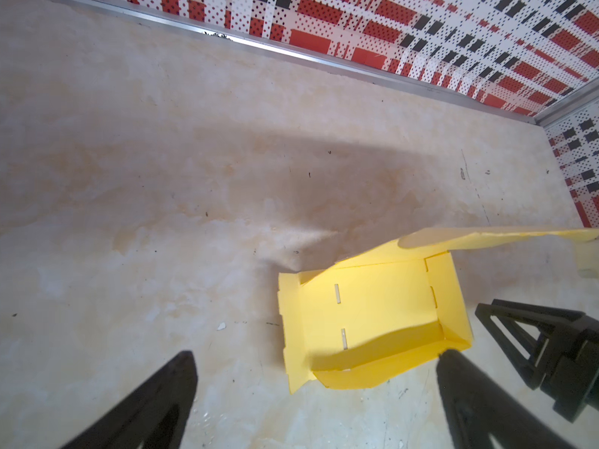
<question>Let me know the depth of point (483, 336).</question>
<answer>13.4 inches.</answer>
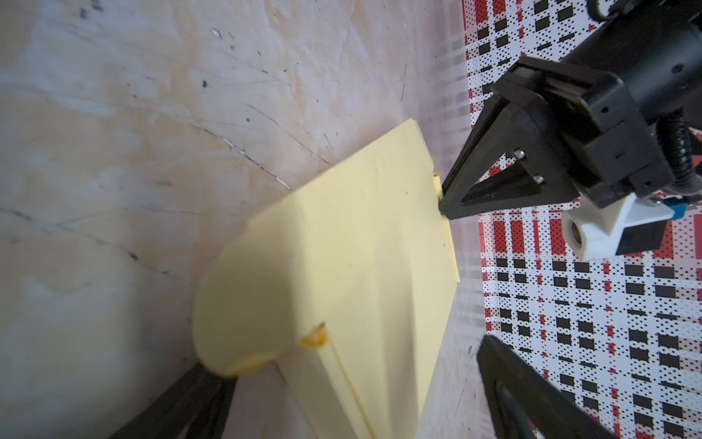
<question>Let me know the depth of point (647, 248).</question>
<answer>6.6 inches.</answer>
